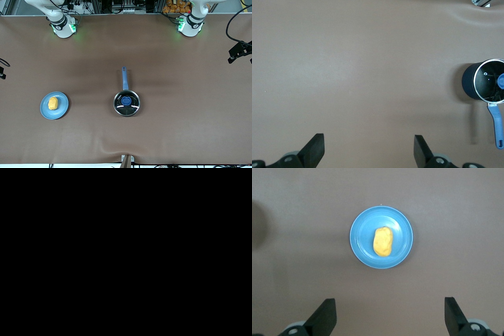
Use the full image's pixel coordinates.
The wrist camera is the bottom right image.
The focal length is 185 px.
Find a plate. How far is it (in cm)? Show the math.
Pixel: (361, 238)
Edge pixels: (349, 237), (413, 237)
Span in the image = 413 - 349 = 64 px
Real span ~ 19.9 cm
Distance from the camera = focal length * real span / span in the image = 185 * 19.9 / 64 = 57.5 cm
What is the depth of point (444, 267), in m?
0.602
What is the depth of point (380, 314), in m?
0.605
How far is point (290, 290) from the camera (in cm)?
60.3
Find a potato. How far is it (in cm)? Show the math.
Pixel: (383, 241)
Edge pixels: (381, 256), (384, 227)
Span in the image = sqrt((384 - 381)**2 + (256 - 227)**2) = 29 px
Real span ~ 8.8 cm
Distance from the camera = focal length * real span / span in the image = 185 * 8.8 / 29 = 56.1 cm
